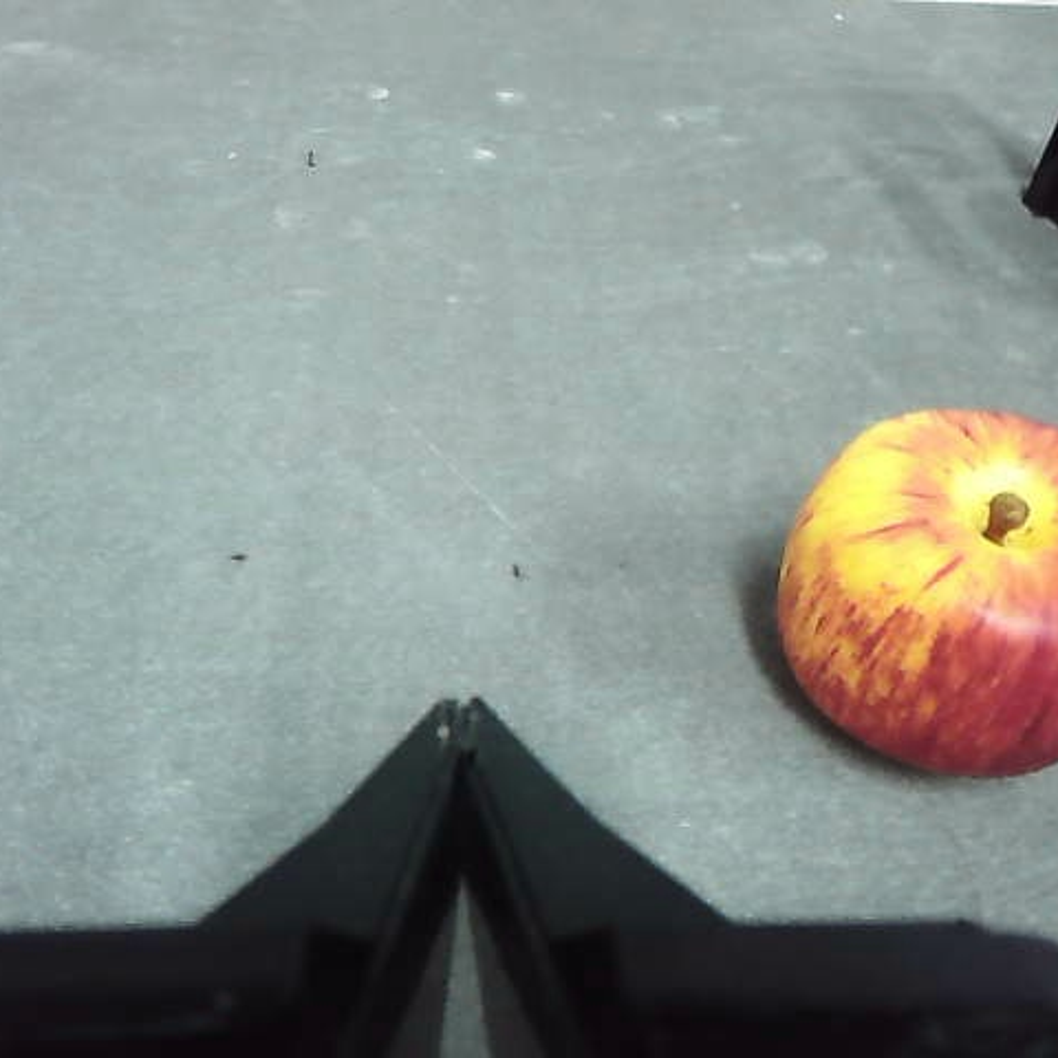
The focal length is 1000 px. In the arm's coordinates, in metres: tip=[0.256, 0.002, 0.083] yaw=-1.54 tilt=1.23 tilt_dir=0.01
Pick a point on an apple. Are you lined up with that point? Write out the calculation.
Apple: at (964, 585)
Going straight down, the gripper lands at: (437, 1001)
Gap right in the image ≈ 0.092 m
Gap up in the image ≈ 0.048 m
Image right, in the arm's axes = (cos(yaw), sin(yaw)) = (cos(-1.54), sin(-1.54)) = (0.031, -1.000)
Image up, in the arm's axes = (-sin(yaw), cos(yaw)) = (1.000, 0.031)
Move = gap right × image right + gap up × image up = 0.092 × (0.031, -1.000) + 0.048 × (1.000, 0.031) = (0.051, -0.091) m
New position = tip + move = (0.256, 0.002) + (0.051, -0.091) = (0.307, -0.089) m
Length of the move = √(0.051² + (-0.091)²) = 0.104 m
Lined up (within 0.02 m)? 0.104 ≥ 0.02, so no
